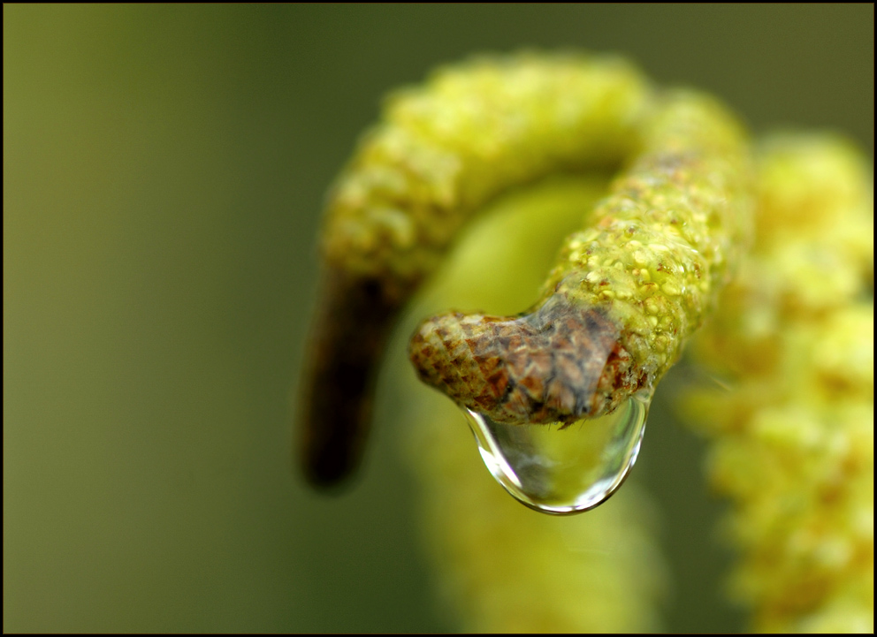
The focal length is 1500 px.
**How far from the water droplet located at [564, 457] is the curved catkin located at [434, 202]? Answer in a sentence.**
The distance is about 1.1 centimeters.

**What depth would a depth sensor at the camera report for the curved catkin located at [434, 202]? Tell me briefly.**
Depth: 5.1 centimeters.

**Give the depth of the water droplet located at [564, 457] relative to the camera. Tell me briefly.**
Looks like 4.5 centimeters.

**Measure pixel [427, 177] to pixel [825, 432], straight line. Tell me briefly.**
Straight line: 1.6 centimeters.

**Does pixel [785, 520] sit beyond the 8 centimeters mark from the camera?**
no

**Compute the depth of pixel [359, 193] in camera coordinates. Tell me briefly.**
5.0 centimeters, roughly.

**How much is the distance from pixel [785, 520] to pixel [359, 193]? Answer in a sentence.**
That's roughly 1.8 centimeters.

